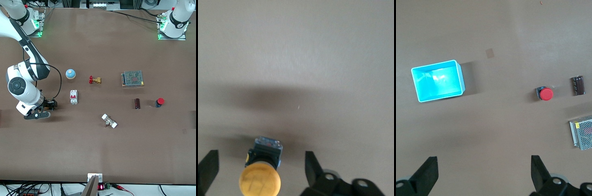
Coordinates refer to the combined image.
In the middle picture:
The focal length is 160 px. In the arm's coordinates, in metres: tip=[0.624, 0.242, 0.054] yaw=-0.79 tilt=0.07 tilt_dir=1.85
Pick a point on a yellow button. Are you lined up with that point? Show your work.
Yellow button: pixel (262, 172)
Going straight down, the gripper lands at: (263, 156)
Error right in the image: about 0.002 m
Error up in the image: about -0.006 m
Image right, in the arm's axes = (cos(yaw), sin(yaw)) = (cos(-0.79), sin(-0.79)) = (0.704, -0.710)
Image up, in the arm's axes = (-sin(yaw), cos(yaw)) = (0.710, 0.704)
Move = error right * image right + error up * image up = 0.002 * (0.704, -0.710) + (-0.006) * (0.710, 0.704) = (-0.003, -0.006) m
Goal = tip + move = (0.624, 0.242) + (-0.003, -0.006) = (0.621, 0.236) m
Length of the move = sqrt((-0.003)^2 + (-0.006)^2) = 0.007 m
Lined up (within 0.02 m)? 0.007 < 0.02, so yes
